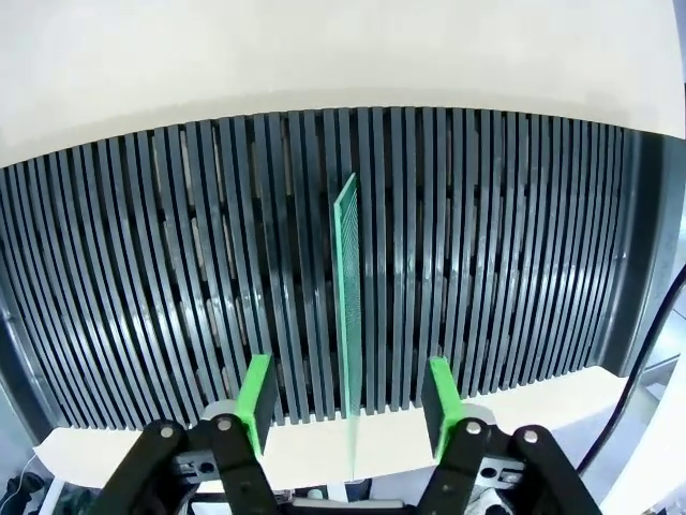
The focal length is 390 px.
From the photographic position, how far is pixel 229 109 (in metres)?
0.178

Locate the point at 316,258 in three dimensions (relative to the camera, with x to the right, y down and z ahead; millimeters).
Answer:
(-13, -5, 189)

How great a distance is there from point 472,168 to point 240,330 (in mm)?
147

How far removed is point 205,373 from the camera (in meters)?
0.203

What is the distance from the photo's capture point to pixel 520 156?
0.602ft

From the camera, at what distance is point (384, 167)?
181mm

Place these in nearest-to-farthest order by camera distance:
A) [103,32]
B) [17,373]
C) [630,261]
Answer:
1. [103,32]
2. [17,373]
3. [630,261]

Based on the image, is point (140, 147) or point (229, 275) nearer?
point (140, 147)

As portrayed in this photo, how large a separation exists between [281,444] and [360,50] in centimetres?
25.7

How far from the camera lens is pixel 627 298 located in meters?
0.218

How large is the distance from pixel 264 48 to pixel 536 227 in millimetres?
176

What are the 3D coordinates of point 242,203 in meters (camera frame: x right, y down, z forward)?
(-0.047, -0.031, 0.175)

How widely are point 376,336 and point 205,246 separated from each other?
0.103 metres

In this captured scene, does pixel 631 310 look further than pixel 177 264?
Yes

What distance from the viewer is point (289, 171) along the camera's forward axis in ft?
0.580

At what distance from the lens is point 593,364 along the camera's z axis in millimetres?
247

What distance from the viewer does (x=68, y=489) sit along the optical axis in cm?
128.8

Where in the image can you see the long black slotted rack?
(162,237)
